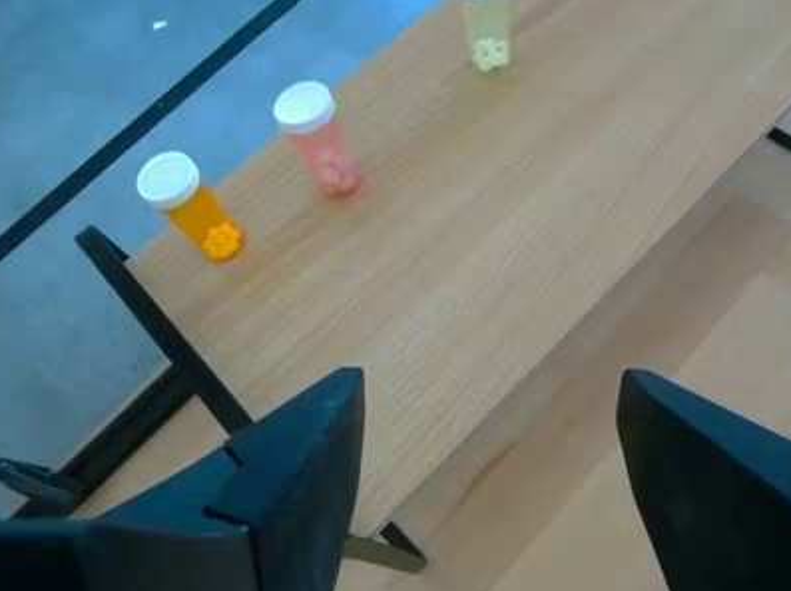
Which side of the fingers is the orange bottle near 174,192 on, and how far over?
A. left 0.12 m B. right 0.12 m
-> A
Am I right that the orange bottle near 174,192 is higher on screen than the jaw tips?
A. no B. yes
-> B
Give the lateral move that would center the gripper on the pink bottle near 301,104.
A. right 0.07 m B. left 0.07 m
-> B
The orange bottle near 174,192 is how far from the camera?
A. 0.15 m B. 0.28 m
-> B
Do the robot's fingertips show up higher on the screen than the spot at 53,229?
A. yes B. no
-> B
